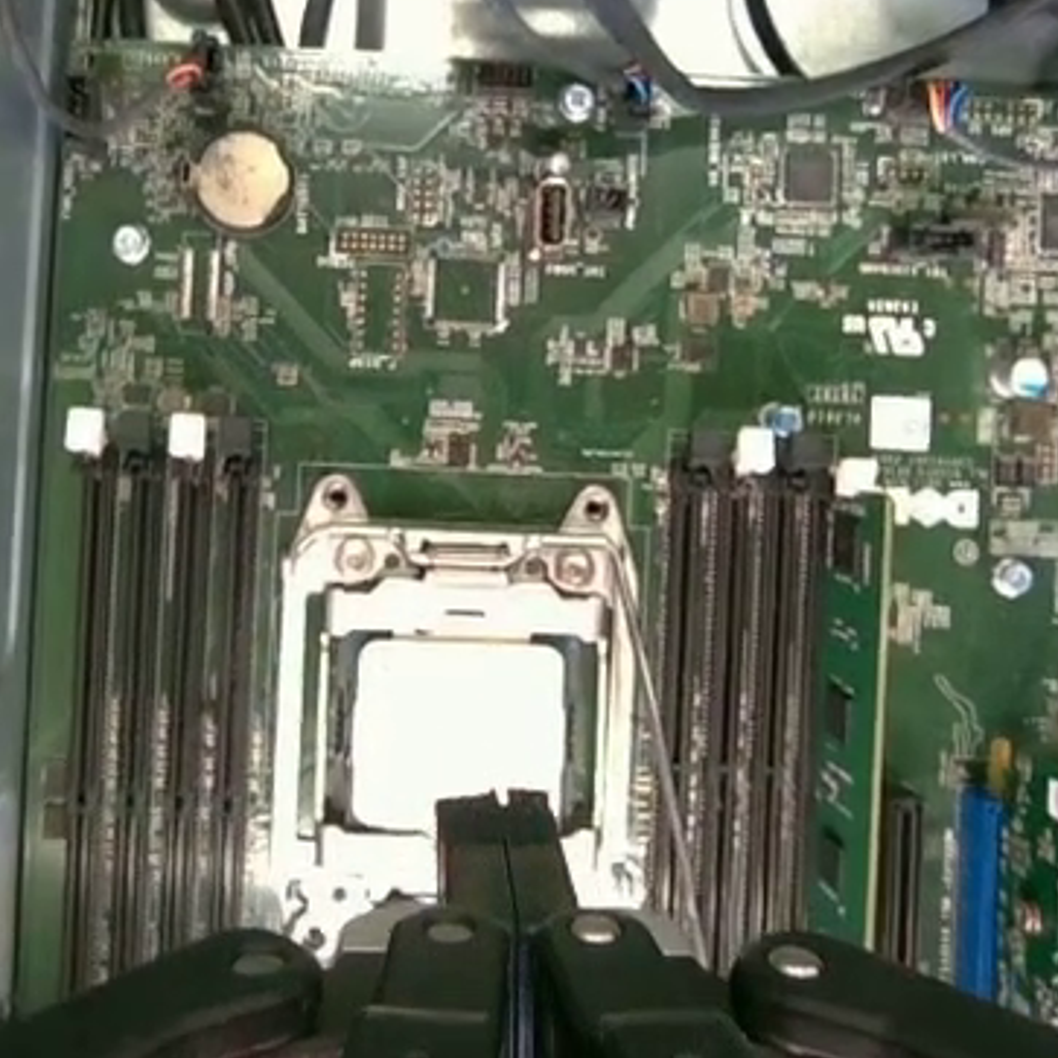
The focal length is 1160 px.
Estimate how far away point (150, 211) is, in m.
0.25
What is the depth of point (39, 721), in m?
0.24
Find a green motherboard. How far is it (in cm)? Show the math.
Position in the image: (485, 389)
Edges: (689, 919), (732, 125)
Size in the image = √((732 - 689)² + (919 - 125)²) = 795 px
Real size ≈ 17.1 cm
Depth = focal length × real size / size in the image = 1160 × 17.1 / 795 = 25.0 cm
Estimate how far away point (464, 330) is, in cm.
24.9
